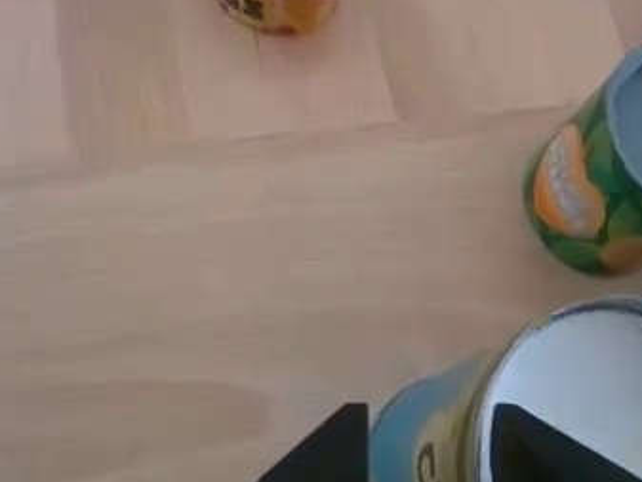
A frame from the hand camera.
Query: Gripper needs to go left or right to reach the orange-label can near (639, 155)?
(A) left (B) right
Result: (B)
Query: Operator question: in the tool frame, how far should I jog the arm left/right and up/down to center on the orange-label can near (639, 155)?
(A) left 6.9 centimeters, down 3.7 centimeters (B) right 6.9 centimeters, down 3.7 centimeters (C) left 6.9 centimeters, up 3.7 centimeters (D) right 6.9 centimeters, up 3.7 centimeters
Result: (D)
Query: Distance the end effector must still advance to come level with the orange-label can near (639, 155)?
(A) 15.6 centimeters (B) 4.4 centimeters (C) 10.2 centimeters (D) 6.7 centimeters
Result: (C)
